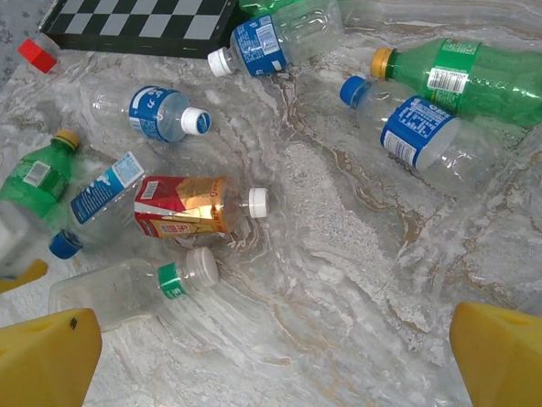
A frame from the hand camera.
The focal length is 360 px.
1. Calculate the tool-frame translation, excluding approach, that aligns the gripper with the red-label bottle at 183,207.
Left 8.5 centimetres, then down 9.4 centimetres.
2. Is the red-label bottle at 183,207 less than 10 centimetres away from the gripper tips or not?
No.
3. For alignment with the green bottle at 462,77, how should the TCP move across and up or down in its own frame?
Right 16.8 centimetres, then up 2.6 centimetres.
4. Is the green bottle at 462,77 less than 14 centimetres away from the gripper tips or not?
No.
